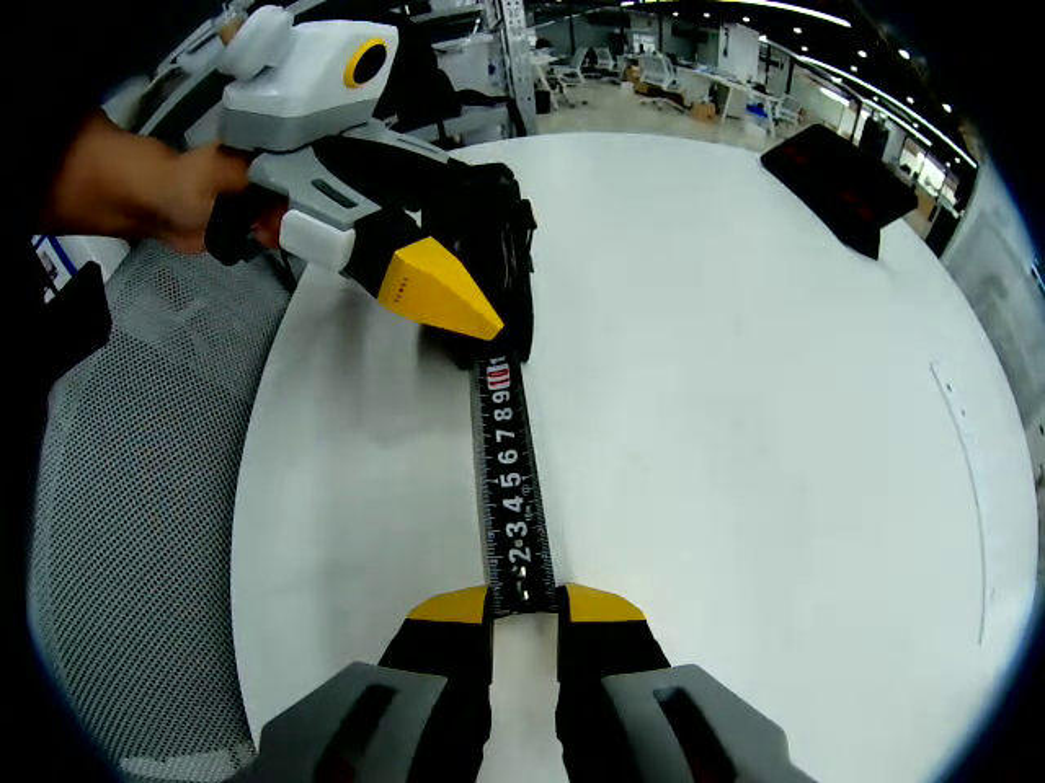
Operator: What gripper opening do I need for the black tape measure?
Robot: 21 mm.
Operator: How much distance separates the camera from the black tape measure?
Robot: 107 mm.
